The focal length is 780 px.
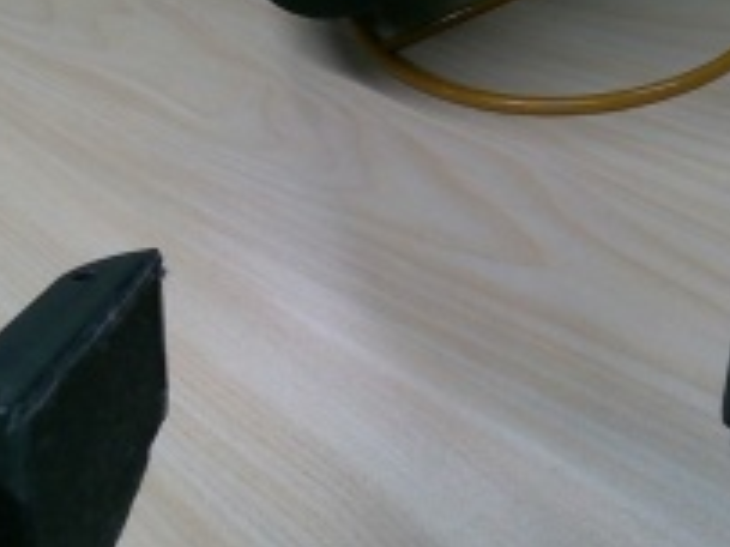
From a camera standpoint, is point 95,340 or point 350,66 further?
point 350,66

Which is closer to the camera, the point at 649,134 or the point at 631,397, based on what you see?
the point at 631,397

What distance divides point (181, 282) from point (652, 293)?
0.419 ft

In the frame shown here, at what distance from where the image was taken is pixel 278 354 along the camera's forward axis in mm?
203

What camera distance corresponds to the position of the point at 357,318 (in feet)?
0.677

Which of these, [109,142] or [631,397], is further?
[109,142]

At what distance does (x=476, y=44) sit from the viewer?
271 millimetres

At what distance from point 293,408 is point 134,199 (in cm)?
9.7

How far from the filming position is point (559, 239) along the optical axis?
212mm

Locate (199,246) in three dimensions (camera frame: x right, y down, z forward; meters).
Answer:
(-0.049, -0.008, 0.231)

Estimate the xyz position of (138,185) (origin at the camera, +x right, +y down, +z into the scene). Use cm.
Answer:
(-7.3, -2.9, 25.2)

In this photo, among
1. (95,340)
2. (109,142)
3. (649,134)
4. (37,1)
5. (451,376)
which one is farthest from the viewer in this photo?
(37,1)

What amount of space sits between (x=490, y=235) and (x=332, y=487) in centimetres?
8.2

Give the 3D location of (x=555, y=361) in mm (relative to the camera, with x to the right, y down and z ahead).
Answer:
(46, 21, 189)

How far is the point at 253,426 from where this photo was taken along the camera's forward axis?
0.191 meters

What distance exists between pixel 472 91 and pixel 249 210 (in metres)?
0.081

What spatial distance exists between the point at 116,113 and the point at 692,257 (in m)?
0.198

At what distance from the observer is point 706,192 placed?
0.702 feet

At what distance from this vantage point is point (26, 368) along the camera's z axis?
0.069 metres

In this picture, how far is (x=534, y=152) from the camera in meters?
0.234

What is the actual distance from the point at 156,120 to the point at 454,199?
0.114m

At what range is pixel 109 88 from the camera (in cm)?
28.9

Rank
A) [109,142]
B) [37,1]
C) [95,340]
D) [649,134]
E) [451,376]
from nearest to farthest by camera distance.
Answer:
1. [95,340]
2. [451,376]
3. [649,134]
4. [109,142]
5. [37,1]
